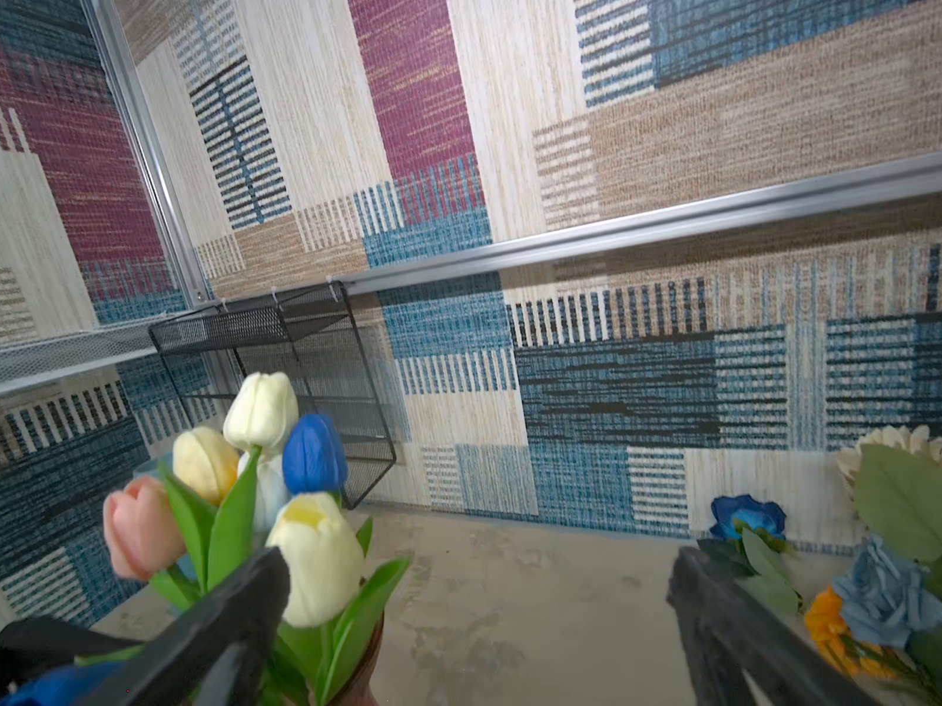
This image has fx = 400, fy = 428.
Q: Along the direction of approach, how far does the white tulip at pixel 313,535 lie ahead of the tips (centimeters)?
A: approx. 3.3 centimeters
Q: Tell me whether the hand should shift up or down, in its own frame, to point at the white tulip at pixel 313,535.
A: down
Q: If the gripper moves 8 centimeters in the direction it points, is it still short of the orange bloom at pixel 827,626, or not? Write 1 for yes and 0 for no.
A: 1
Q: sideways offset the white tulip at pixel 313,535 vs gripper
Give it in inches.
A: left: 2.1 inches
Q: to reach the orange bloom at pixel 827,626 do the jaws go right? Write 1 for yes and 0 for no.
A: 1
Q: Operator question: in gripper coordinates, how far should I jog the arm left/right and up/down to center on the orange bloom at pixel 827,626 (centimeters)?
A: right: 30.6 centimeters, down: 26.9 centimeters
